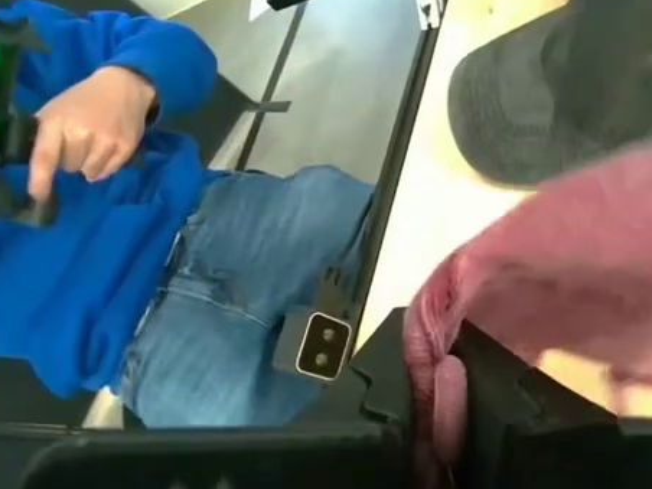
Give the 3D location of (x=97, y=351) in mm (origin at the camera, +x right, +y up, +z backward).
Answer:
(-310, -147, -677)

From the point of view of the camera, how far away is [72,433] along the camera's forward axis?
80.54 inches

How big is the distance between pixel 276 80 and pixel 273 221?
183.9 cm

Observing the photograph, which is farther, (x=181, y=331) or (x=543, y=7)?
(x=181, y=331)

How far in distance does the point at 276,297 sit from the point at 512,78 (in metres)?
0.42

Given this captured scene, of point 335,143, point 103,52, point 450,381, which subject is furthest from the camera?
point 335,143

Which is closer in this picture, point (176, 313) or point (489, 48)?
point (489, 48)

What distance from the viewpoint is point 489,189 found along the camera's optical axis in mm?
335

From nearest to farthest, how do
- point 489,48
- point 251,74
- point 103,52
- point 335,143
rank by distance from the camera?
point 489,48, point 103,52, point 335,143, point 251,74

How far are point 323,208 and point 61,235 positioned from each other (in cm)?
33.9

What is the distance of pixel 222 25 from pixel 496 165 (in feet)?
9.98

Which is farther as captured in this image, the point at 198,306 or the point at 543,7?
the point at 198,306

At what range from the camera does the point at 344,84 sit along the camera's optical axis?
6.434ft

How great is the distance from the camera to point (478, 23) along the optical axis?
0.41m

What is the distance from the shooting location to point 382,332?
0.290 feet

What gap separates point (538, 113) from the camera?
11.54 inches

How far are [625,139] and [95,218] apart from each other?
628 mm

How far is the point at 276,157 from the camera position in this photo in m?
2.07

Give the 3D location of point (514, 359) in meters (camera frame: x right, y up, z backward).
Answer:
(0.031, -0.019, -0.072)

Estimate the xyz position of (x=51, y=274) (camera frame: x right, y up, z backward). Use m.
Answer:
(-0.349, -0.039, -0.642)

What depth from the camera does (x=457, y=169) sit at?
1.181 feet

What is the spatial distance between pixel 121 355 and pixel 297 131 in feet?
4.97

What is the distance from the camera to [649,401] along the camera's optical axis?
223 millimetres
